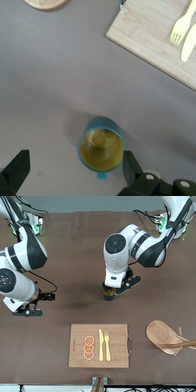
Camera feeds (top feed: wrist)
Query: Guess how far the cup at column 101, row 148 is from the lens. (in inches) Roughly is fine. Digits only.
Result: 14
Query: Guess how far the spot at column 83, row 172 is from the lens. (in inches) Roughly is fine. Digits only.
Result: 15
Query: Guess how far the spot at column 117, row 85 is from the lens. (in inches) Roughly is fine. Digits only.
Result: 14
Query: Guess how far the spot at column 32, row 141 is from the lens. (in inches) Roughly is fine. Digits only.
Result: 15
Query: Guess how far the spot at column 32, row 63 is from the lens. (in inches) Roughly is fine. Digits only.
Result: 14
Query: Guess how far the spot at column 114, row 180 is from the lens. (in inches) Roughly is fine. Digits only.
Result: 15
Query: How far does the spot at column 25, row 22 lie from the point of view of this shot, in inches? Roughly is fine. Digits only.
Result: 14
